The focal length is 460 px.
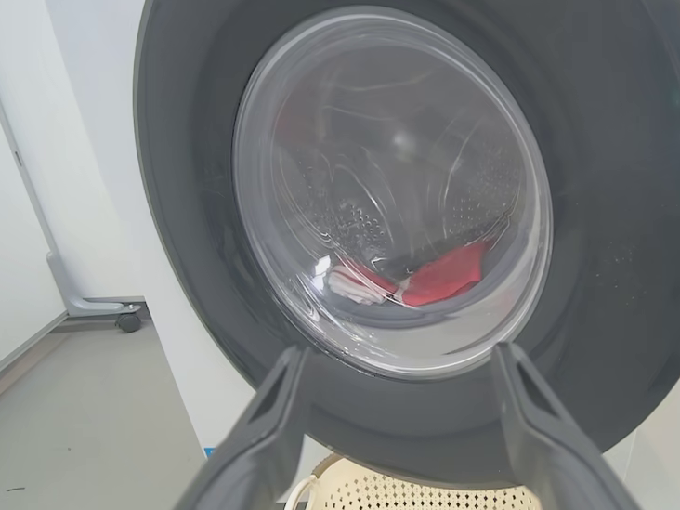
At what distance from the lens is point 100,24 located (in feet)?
1.533

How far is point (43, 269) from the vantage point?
4.077 feet

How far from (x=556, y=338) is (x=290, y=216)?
0.319m

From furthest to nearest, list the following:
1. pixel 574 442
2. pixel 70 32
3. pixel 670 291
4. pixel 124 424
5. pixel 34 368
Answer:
pixel 34 368
pixel 124 424
pixel 70 32
pixel 670 291
pixel 574 442

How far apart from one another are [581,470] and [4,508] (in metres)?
1.003

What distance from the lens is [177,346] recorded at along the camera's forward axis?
0.570m

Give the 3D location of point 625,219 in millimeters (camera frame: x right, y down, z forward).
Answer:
(163, -21, 244)

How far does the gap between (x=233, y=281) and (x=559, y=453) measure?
0.461m

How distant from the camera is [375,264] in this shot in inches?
21.32

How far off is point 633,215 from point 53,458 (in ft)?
3.379

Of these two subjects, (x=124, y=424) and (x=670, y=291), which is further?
(x=124, y=424)

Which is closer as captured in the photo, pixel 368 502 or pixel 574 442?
pixel 574 442

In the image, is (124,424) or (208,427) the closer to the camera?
(208,427)

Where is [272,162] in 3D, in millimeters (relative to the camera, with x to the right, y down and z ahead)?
(-66, -93, 491)

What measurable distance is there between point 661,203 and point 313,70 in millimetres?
317

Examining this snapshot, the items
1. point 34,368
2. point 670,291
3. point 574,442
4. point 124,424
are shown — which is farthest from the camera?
point 34,368

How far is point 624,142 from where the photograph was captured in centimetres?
23.5

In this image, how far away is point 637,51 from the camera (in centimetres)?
21.3

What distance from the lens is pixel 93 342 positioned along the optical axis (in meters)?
1.322

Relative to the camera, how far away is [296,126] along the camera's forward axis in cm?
46.9

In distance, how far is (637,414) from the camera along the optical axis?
0.835 ft

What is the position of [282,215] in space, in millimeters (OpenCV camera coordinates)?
(-60, -42, 518)

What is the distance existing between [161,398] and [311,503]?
622 millimetres
